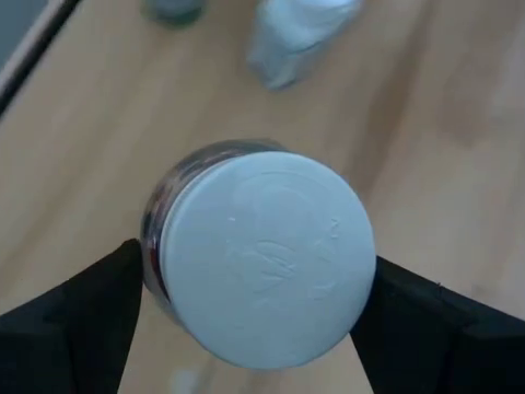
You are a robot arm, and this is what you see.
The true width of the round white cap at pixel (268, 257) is 4.7cm.
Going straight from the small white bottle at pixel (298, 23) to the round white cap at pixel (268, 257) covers 15.4cm.
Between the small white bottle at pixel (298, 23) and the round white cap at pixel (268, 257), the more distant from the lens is the small white bottle.
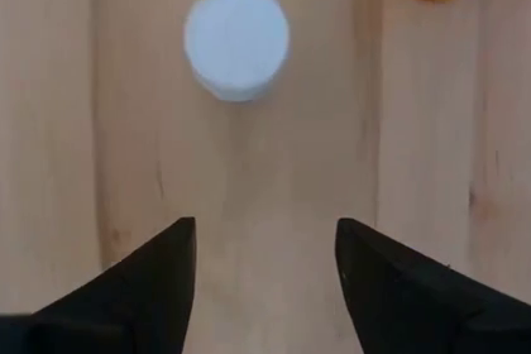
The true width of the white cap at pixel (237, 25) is 3.5cm.
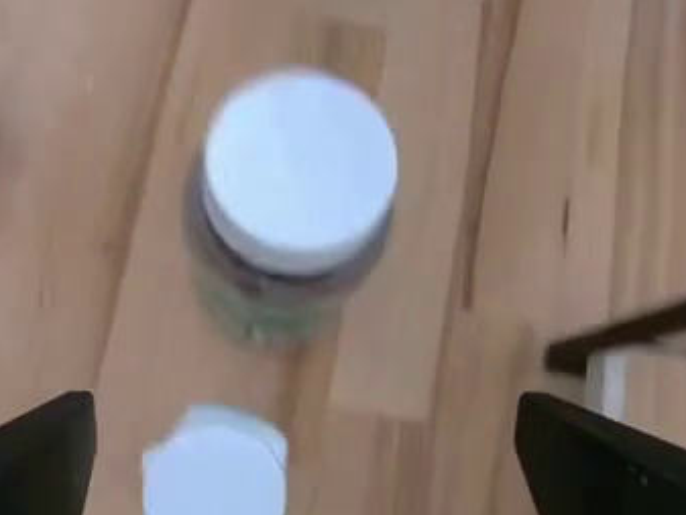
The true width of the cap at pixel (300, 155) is 4.8cm.
